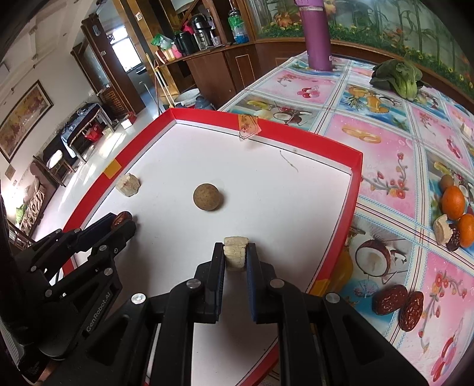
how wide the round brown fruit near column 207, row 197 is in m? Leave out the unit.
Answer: 0.024
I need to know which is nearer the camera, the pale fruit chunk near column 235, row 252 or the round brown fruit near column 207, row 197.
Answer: pale fruit chunk
